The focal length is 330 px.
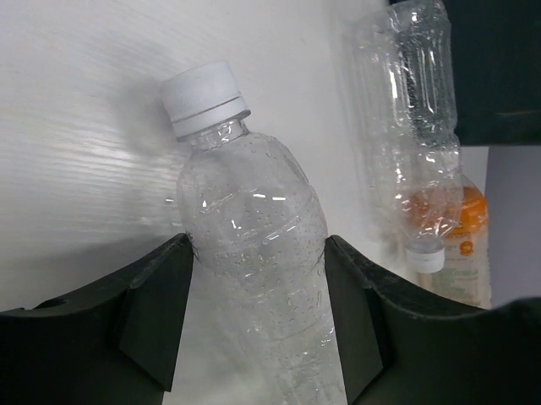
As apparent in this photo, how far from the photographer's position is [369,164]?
27.7 cm

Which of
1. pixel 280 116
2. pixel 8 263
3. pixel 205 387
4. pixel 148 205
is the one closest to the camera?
pixel 8 263

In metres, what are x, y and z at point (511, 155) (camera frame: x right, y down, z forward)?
(0.392, -0.085, 0.537)

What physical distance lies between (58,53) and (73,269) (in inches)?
3.30

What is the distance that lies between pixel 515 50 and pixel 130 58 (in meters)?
0.264

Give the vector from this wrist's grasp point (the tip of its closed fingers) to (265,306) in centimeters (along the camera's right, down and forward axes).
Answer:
(0.2, 3.1, 0.6)

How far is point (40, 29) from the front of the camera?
12.0 cm

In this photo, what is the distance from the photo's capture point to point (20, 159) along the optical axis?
11.8 cm

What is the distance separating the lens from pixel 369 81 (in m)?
0.266

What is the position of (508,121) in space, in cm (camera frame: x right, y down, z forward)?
(19.2, -7.0, 26.6)

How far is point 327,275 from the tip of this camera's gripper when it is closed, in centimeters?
3.4

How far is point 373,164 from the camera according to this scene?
27.9 cm

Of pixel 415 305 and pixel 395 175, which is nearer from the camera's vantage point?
pixel 415 305

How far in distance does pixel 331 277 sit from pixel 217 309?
74 millimetres

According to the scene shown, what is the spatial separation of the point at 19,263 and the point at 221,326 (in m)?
0.100

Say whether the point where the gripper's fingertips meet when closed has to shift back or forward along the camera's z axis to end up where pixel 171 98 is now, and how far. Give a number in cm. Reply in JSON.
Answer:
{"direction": "back", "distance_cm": 2.5}

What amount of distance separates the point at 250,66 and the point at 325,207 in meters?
0.108

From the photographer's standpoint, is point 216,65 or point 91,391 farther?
point 216,65

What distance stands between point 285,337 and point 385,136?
18.7 centimetres

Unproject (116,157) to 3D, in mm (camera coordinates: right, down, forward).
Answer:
(-67, -21, 140)

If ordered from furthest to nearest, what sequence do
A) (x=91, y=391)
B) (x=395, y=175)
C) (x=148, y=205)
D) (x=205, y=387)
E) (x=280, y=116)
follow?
(x=395, y=175) > (x=280, y=116) > (x=205, y=387) > (x=148, y=205) > (x=91, y=391)

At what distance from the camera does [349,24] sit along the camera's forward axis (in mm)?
249

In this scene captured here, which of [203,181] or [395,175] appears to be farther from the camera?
[395,175]

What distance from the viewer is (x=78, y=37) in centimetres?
12.9

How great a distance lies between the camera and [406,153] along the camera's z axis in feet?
0.887

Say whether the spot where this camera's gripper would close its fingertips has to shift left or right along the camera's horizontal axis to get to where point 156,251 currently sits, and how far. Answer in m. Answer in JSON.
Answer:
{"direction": "left", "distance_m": 0.037}

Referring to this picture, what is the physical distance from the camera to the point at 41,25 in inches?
4.75
